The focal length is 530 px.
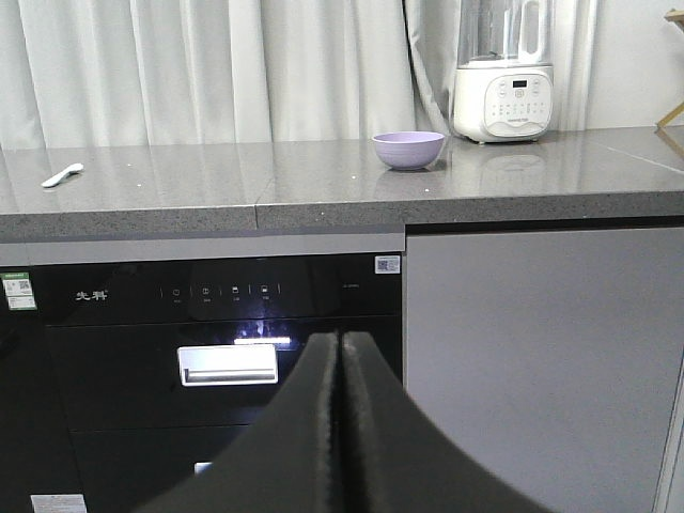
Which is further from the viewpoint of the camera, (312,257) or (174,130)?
(174,130)

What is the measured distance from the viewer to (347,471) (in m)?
0.096

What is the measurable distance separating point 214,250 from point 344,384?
0.766 meters

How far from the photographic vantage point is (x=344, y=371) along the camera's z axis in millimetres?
101

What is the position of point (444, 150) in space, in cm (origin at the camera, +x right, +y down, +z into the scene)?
(22.7, -20.1, 118.9)

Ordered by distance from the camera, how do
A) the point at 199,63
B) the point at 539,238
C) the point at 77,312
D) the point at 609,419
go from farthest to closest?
1. the point at 199,63
2. the point at 609,419
3. the point at 77,312
4. the point at 539,238

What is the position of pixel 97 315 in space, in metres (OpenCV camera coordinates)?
(-0.398, 0.123, 0.884)

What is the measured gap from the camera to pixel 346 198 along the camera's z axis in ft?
2.701

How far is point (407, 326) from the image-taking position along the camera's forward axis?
2.910 feet

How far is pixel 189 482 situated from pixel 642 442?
3.624ft

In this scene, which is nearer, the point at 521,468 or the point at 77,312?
the point at 77,312

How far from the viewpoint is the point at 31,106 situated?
140.5 cm

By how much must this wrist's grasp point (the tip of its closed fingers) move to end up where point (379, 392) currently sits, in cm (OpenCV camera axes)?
(0.6, -0.4, -2.9)

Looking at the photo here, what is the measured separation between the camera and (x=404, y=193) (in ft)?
2.724

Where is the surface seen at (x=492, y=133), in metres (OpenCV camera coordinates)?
(0.334, -0.239, 1.196)

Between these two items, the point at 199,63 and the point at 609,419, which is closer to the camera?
the point at 609,419

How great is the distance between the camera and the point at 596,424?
0.948m

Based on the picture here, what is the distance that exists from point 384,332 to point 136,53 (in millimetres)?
976

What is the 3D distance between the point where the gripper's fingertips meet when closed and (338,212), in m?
0.690

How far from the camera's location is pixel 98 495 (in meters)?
1.015

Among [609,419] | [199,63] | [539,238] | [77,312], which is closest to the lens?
[539,238]

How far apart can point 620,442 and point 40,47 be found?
1.554 metres

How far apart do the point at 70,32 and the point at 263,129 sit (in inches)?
20.95

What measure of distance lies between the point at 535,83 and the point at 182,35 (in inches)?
33.76

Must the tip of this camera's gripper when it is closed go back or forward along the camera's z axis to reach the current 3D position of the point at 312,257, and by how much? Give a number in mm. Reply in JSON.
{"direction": "forward", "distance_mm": 727}

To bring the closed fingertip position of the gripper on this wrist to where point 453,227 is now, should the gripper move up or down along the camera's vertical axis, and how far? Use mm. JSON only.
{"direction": "up", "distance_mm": 51}

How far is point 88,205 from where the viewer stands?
0.841 meters
